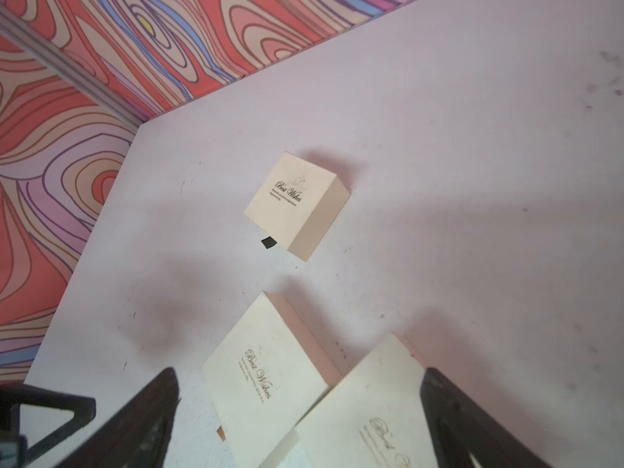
### Please report the left/right offset of the cream box at (364, 428) from the gripper.
Best guess: 3.9 centimeters to the right.

### Would the cream box at (364, 428) remain out ahead of the end effector after it moves 1.6 centimeters forward? Return a boolean.
true

### Which direction along the image's vertical axis must the gripper shift to point at the cream box at (364, 428)?
It's down.

